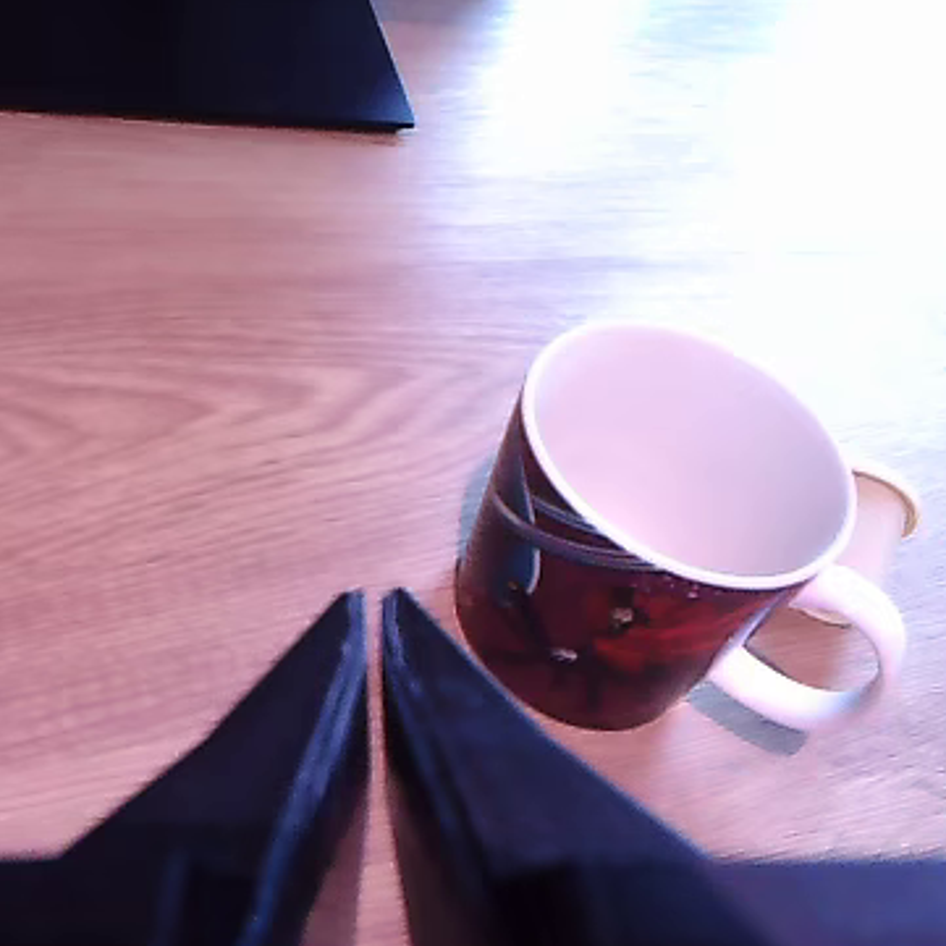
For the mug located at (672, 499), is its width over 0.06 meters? Yes
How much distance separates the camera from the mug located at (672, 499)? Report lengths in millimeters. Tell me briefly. The depth of the mug located at (672, 499) is 337 millimeters.
